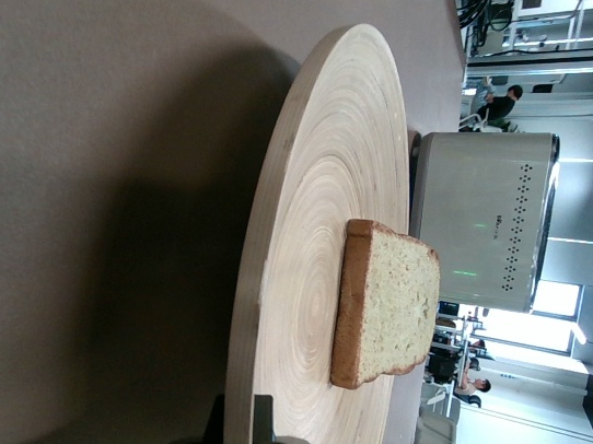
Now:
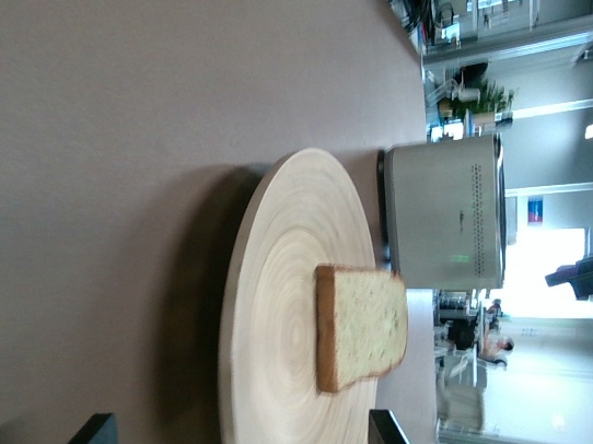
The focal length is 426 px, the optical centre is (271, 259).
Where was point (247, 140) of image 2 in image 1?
[284, 16]
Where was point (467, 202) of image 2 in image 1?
[509, 206]
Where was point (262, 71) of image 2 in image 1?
out of view
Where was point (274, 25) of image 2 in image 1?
out of view
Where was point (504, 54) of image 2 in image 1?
[555, 72]
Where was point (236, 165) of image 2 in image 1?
[264, 39]
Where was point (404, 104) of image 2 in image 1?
[443, 100]
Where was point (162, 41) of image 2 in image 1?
out of view
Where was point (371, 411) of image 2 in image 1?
on the gripper
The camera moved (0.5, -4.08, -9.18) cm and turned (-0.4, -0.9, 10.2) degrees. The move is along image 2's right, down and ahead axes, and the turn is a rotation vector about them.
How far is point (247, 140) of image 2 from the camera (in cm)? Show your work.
Match in image 1: (284, 16)
Lens distortion: small
Without the rotation = (284, 16) rotated by (0.4, 0.9, -10.2) degrees = (247, 13)
Parallax in y = 13 − 140 = -127 px
Pixels from centre = 13 − 259 = -246 px
Depth = (focal length × move down − pixels from centre × move ahead) ÷ parallax = (426 × (-4.08) − (-246) × (-9.18)) ÷ (-127) = (-1738.08 − 2258.28) ÷ (-127) = -3996.36 ÷ (-127) = 31.5 cm
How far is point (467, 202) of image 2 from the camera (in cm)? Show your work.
Match in image 1: (509, 206)
Lens distortion: small
Without the rotation = (509, 206) rotated by (0.4, 0.9, -10.2) degrees = (505, 160)
Parallax in y = 160 − 202 = -42 px
Pixels from centre = 160 − 259 = -99 px
Depth = (focal length × move down − pixels from centre × move ahead) ÷ parallax = (426 × (-4.08) − (-99) × (-9.18)) ÷ (-42) = (-1738.08 − 908.82) ÷ (-42) = -2646.9 ÷ (-42) = 63.0 cm
